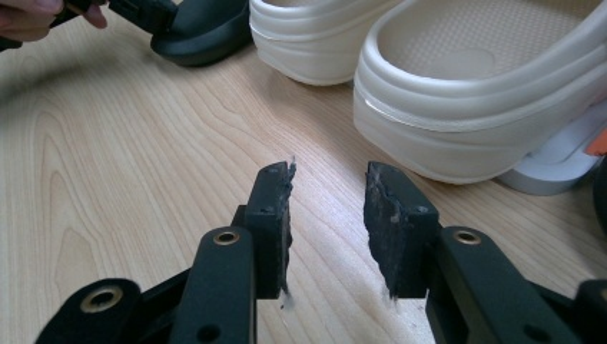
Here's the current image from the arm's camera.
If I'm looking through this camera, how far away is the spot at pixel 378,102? Depth: 13.0 centimetres.
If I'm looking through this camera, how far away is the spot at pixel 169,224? Depth: 18.1 centimetres.
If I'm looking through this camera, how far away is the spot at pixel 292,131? Depth: 20.6 centimetres.
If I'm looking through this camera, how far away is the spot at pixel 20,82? Depth: 31.4 centimetres.
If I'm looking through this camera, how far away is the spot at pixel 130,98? Depth: 26.2 centimetres.
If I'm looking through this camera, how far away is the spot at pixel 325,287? Depth: 14.4 centimetres.
